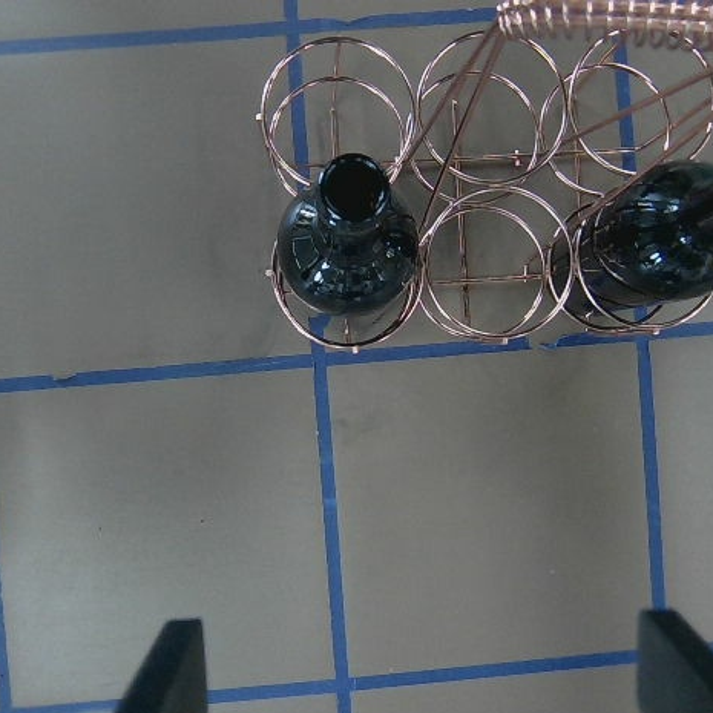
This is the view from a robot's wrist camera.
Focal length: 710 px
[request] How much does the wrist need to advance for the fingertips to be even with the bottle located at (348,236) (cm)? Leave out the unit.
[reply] 13
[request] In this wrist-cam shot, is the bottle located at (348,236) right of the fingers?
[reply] No
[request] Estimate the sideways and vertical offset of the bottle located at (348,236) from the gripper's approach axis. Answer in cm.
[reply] left by 2, then up by 10
